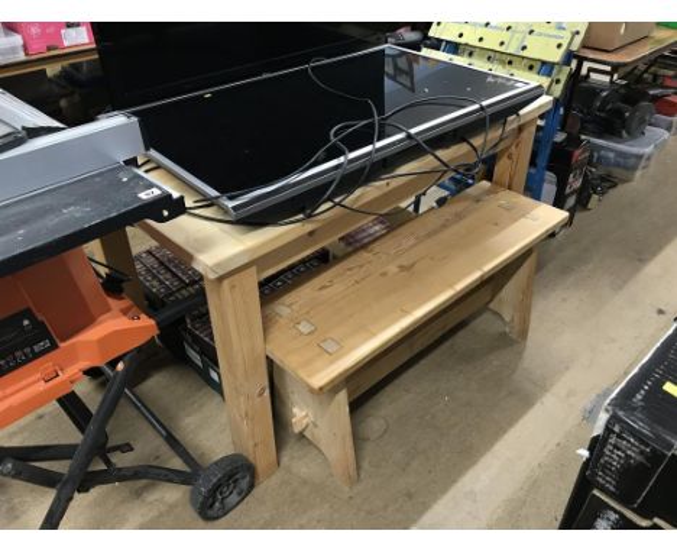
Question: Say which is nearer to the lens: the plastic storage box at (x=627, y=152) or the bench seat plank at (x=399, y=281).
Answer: The bench seat plank.

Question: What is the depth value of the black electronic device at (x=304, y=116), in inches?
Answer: Around 81.3 in.

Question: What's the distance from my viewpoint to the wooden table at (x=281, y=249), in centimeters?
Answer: Around 187.1 cm.

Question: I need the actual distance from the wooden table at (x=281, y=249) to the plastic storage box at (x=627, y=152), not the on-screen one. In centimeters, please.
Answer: Around 211.3 cm.

